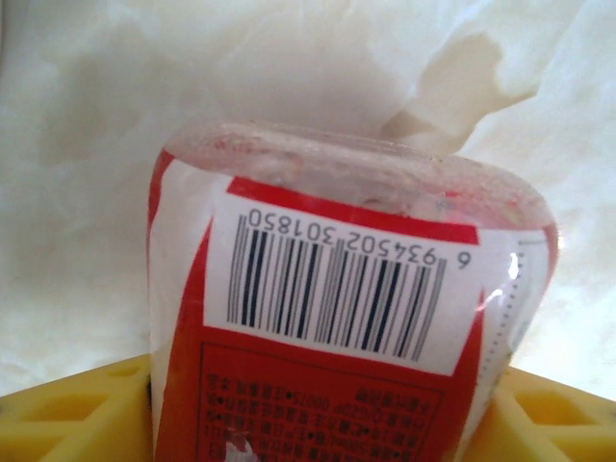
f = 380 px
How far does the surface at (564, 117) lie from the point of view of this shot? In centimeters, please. 11.2 centimeters
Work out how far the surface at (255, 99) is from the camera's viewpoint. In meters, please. 0.111 meters
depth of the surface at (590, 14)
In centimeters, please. 10.5 centimeters
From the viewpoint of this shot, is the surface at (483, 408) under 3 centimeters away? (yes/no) No
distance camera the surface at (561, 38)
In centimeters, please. 10.7 centimeters
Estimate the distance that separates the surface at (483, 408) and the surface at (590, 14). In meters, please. 0.112 meters
